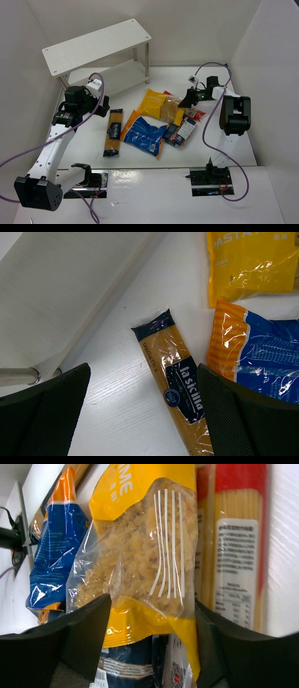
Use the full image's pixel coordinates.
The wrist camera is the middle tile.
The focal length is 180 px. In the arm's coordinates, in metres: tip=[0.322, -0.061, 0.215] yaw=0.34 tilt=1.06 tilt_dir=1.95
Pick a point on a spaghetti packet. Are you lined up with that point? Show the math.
Spaghetti packet: pixel (175, 381)
Where the gripper would land if it went straight down: (153, 373)
Offset right in the image ≈ 0.038 m
Offset up in the image ≈ -0.015 m
Image right, in the arm's axes = (cos(yaw), sin(yaw)) = (cos(0.34), sin(0.34)) = (0.943, 0.333)
Image up, in the arm's axes = (-sin(yaw), cos(yaw)) = (-0.333, 0.943)
Move = offset right * image right + offset up * image up = 0.038 * (0.943, 0.333) + (-0.015) * (-0.333, 0.943) = (0.041, -0.001) m
New position = tip + move = (0.322, -0.061) + (0.041, -0.001) = (0.363, -0.062) m
Distance to move = sqrt(0.041^2 + (-0.001)^2) = 0.041 m
Lined up (within 0.02 m)? 0.041 >= 0.02, so no
